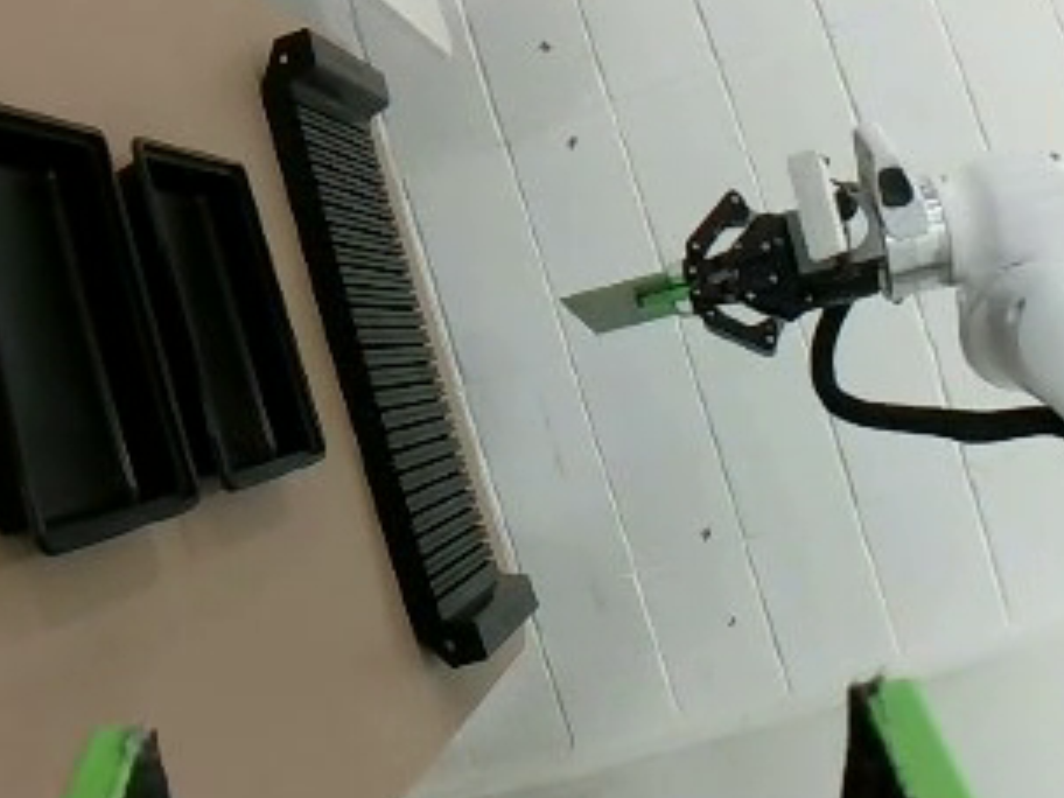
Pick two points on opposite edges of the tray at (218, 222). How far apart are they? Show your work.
Actual size ≈ 18.9 cm
Opposite edges: (173, 149), (266, 476)
Size in pixels = √((266 - 173)² + (476 - 149)²) = 340 px
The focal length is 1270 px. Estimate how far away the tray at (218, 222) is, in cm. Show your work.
Distance = focal length × actual size / size in pixels = 1270 × 18.9 / 340 = 70.6 cm
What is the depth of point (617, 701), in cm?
207.3
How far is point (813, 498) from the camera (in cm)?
201.2
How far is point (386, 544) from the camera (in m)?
0.88
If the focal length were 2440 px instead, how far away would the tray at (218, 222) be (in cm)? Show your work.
Distance = focal length × actual size / size in pixels = 2440 × 18.9 / 340 = 135.6 cm
